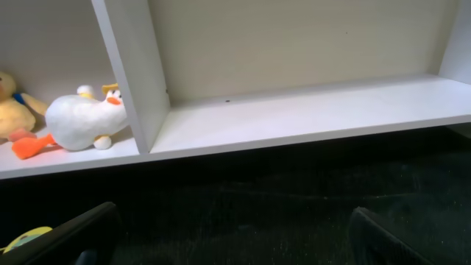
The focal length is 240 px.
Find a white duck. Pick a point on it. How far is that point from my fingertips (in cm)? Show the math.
Where the fingertips would meet: pixel (235, 208), depth ≈ 9.9 cm
White duck: pixel (84, 120), depth ≈ 31.5 cm
Ahead = object depth - fingertip depth = 31.5 - 9.9 = 21.6 cm
Right of the fingertips ≈ -19.7 cm
Down from the fingertips ≈ -5.0 cm
Distance = √(ahead² + right² + down²) = √(21.6² + (-19.7)² + (-5.0)²) = 29.7 cm
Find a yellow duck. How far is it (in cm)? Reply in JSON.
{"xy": [17, 118], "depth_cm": 38.0}
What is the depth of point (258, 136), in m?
0.320
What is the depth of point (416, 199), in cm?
30.8
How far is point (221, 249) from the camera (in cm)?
27.9
